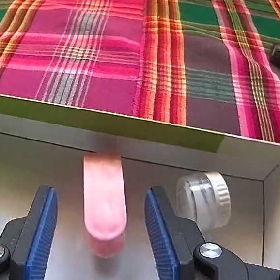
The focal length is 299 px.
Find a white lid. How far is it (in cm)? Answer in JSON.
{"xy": [202, 198], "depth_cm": 11.9}
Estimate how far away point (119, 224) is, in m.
0.116
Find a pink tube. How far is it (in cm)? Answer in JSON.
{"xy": [104, 206], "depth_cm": 12.1}
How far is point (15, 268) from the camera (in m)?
0.072
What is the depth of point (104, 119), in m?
0.140
